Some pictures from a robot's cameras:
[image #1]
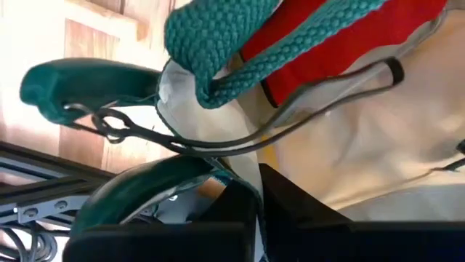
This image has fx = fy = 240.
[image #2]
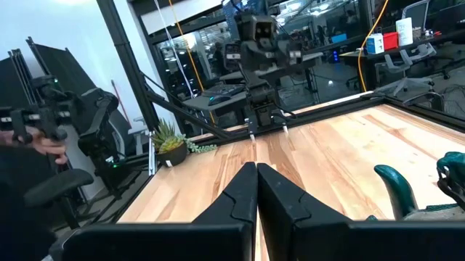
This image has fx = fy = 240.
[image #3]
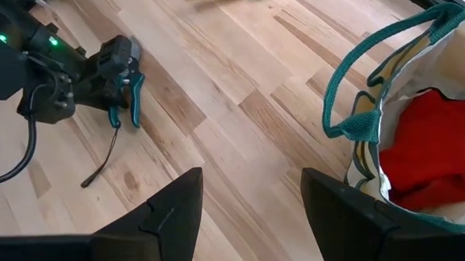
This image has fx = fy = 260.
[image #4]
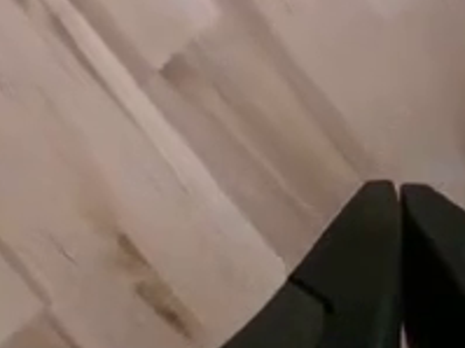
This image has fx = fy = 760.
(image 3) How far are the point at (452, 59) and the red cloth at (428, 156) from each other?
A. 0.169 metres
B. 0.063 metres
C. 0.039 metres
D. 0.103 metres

D

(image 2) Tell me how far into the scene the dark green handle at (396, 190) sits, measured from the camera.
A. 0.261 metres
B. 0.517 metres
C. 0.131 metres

C

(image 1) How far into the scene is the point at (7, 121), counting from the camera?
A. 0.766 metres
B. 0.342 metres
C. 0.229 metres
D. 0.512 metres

C

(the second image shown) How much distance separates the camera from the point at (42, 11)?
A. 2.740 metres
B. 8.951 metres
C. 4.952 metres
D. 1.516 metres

A

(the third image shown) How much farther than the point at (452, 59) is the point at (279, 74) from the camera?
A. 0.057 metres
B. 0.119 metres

B

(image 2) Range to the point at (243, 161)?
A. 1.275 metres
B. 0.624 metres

B

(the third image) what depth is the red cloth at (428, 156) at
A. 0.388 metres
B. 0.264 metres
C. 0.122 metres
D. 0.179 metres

B

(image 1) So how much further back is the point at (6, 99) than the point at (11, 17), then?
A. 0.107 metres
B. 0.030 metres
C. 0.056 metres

B

